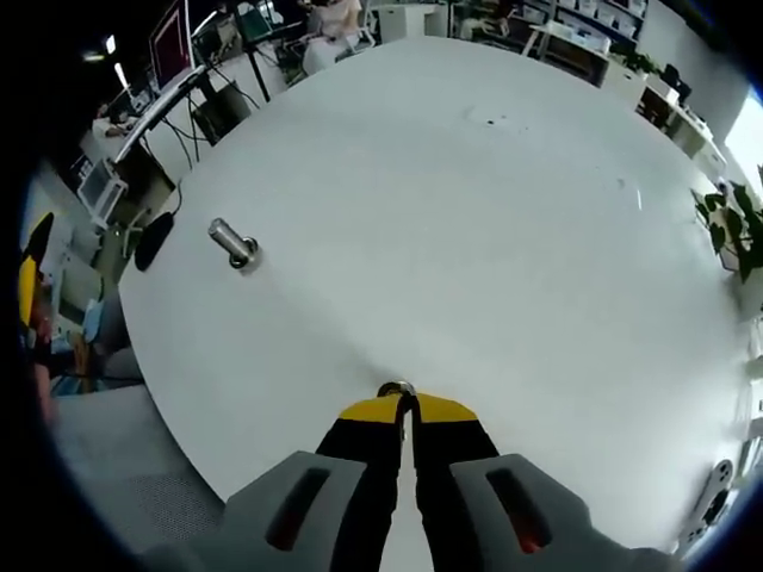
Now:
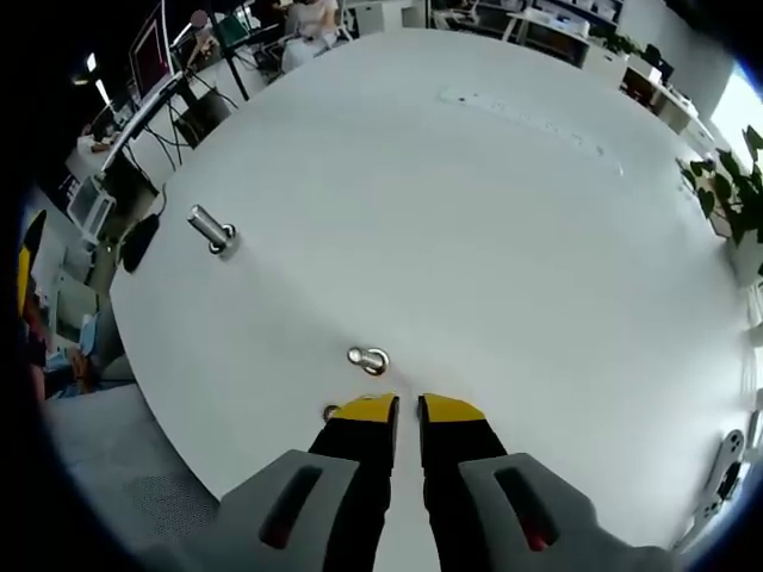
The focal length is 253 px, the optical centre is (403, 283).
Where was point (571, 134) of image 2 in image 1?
[587, 157]
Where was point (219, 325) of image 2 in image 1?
[239, 336]
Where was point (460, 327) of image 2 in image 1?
[472, 351]
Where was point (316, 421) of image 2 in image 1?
hidden
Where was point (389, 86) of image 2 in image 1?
[409, 99]
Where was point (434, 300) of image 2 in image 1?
[449, 325]
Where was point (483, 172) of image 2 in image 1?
[501, 197]
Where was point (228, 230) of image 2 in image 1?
[249, 244]
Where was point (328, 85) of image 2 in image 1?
[348, 93]
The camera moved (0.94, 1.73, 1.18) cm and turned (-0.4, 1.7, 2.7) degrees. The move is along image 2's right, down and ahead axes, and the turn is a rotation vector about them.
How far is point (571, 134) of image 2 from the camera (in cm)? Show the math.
Same point in image 1: (587, 157)
Lens distortion: too large to triangulate
Depth by eye ~ 26.2 cm
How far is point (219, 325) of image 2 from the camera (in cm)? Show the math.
Same point in image 1: (239, 336)
Lens distortion: too large to triangulate
Depth by eye ~ 18.7 cm
